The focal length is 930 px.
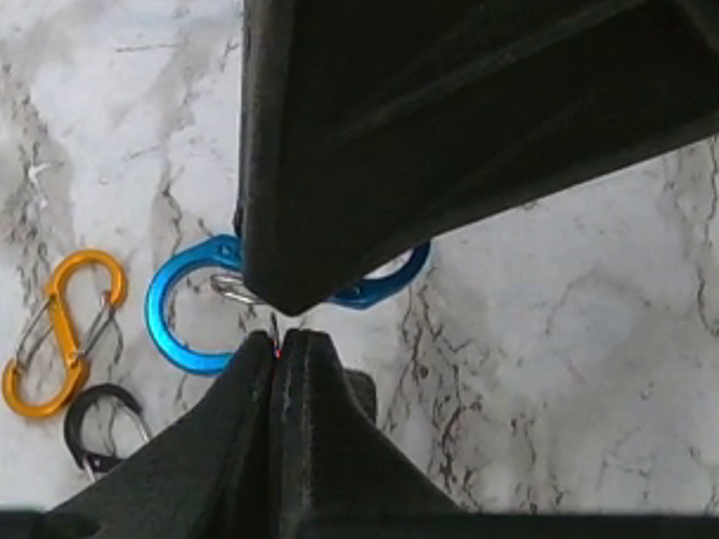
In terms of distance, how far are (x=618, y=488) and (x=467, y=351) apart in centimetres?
5.1

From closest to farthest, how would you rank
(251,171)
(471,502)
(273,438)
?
1. (273,438)
2. (251,171)
3. (471,502)

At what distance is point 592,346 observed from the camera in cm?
24.9

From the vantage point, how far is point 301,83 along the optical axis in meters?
0.12

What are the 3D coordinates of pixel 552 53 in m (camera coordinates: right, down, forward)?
(0.024, -0.028, 0.118)

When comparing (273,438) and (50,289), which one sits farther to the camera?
(50,289)

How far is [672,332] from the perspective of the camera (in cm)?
24.8

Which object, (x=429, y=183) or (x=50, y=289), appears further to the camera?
(x=50, y=289)

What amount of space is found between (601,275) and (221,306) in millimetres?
106

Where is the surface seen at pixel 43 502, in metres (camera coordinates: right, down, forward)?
(-0.086, 0.063, 0.251)

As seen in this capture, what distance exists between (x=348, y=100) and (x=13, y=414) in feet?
0.60

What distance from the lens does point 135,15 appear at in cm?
30.3

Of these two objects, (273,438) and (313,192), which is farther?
(313,192)

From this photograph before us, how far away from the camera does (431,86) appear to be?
116mm

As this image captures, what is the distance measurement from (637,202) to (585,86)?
14.8 centimetres

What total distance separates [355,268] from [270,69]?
3.9 cm

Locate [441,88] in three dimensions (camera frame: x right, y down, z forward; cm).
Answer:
(1.0, -2.3, 11.7)

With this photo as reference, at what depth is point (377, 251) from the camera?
14.0 centimetres

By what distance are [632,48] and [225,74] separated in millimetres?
194

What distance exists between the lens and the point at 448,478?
0.792 feet

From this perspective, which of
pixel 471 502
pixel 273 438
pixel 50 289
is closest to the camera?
pixel 273 438

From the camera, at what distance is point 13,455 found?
0.26 meters

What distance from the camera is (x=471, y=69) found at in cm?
11.4
